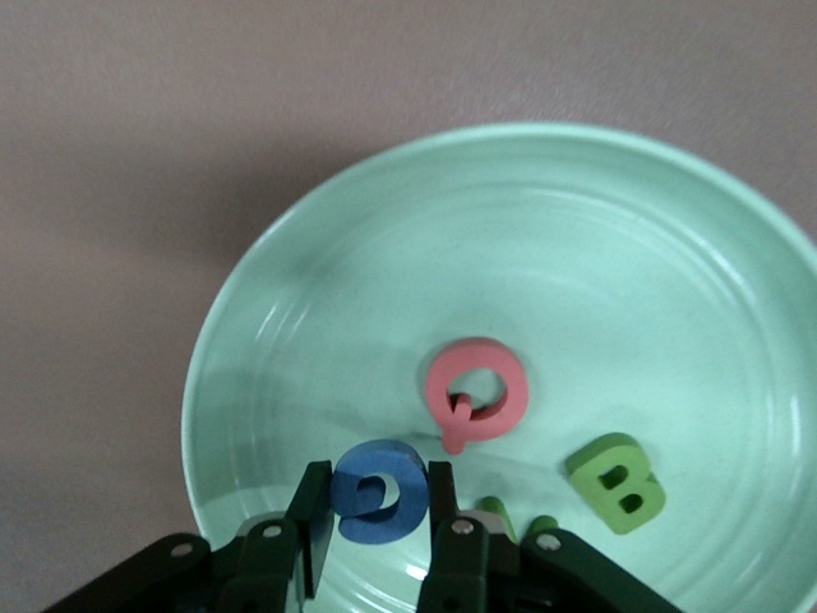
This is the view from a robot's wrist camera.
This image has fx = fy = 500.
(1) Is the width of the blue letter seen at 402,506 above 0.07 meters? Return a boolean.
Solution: false
